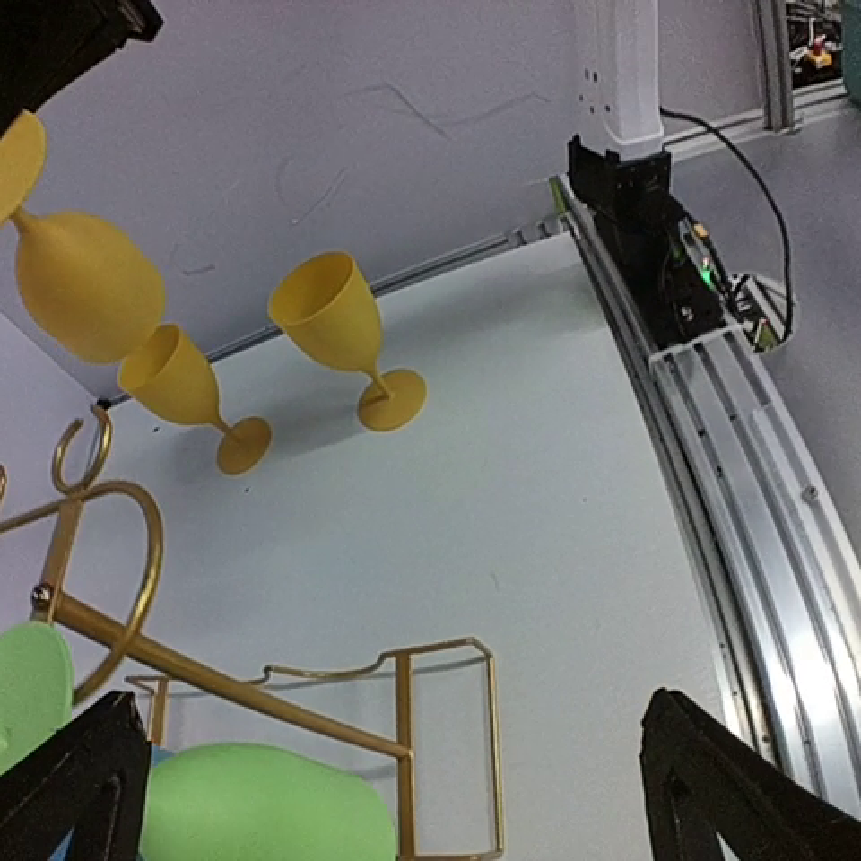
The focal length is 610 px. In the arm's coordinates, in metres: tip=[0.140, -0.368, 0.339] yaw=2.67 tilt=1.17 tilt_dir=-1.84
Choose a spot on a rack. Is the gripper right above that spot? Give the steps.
Rack: pixel (54, 608)
Going straight down, the gripper lands at: (621, 793)
Gap right in the picture ≈ -0.121 m
Gap up in the picture ≈ 0.039 m
Picture right, in the arm's axes = (cos(yaw), sin(yaw)) = (cos(2.67), sin(2.67)) = (-0.891, 0.454)
Picture up, in the arm's axes = (-sin(yaw), cos(yaw)) = (-0.454, -0.891)
Move = gap right × picture right + gap up × picture up = -0.121 × (-0.891, 0.454) + 0.039 × (-0.454, -0.891) = (0.090, -0.090) m
Goal = tip + move = (0.140, -0.368) + (0.090, -0.090) = (0.230, -0.458) m
Length of the move = √(0.090² + (-0.090)²) = 0.127 m
Lined up (within 0.02 m)? 0.127 ≥ 0.02, so no
